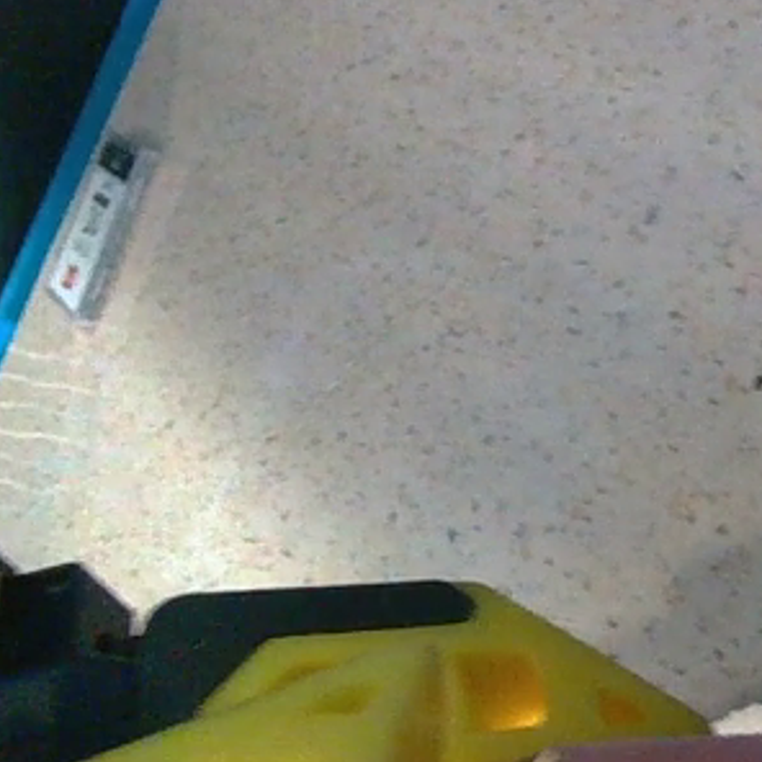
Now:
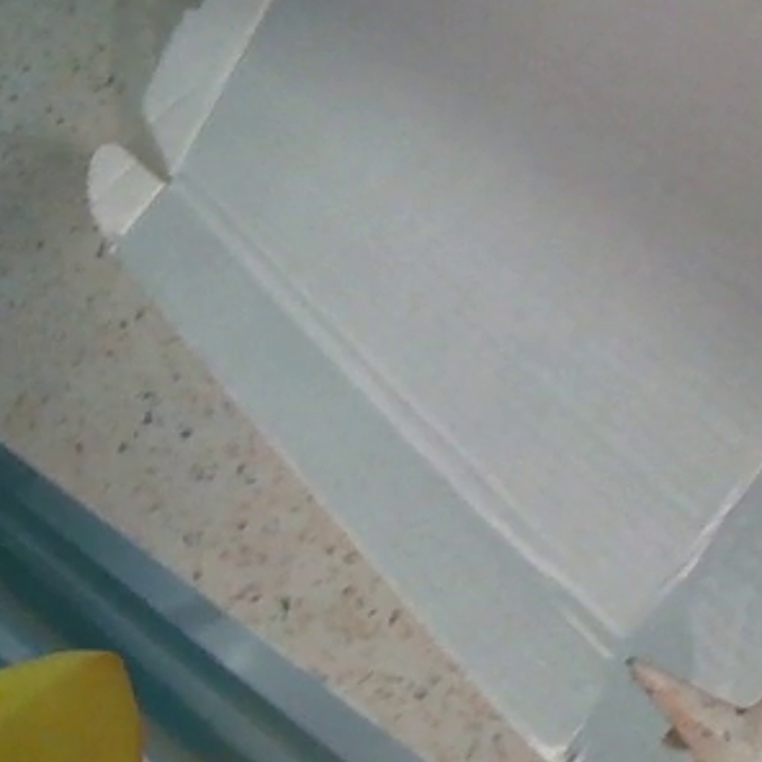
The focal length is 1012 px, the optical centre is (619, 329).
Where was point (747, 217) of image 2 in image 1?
out of view
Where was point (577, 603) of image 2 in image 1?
out of view
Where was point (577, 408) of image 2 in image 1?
out of view
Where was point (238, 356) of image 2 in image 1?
out of view
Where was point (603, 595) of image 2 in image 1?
out of view
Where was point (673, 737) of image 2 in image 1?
out of view
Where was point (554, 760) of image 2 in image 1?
out of view
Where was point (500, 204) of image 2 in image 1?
out of view
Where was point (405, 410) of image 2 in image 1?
out of view
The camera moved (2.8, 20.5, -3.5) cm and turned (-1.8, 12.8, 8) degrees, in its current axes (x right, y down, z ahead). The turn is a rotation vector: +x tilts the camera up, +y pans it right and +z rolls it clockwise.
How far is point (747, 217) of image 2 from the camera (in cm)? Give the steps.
Same point in image 1: out of view, so can't triangulate
Estimated depth: about 19.8 cm
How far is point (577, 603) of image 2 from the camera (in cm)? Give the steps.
Same point in image 1: out of view, so can't triangulate
Estimated depth: about 20.4 cm
